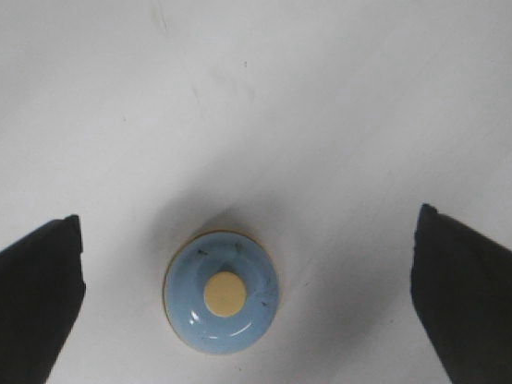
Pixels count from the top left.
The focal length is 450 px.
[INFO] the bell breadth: 5.8 cm.
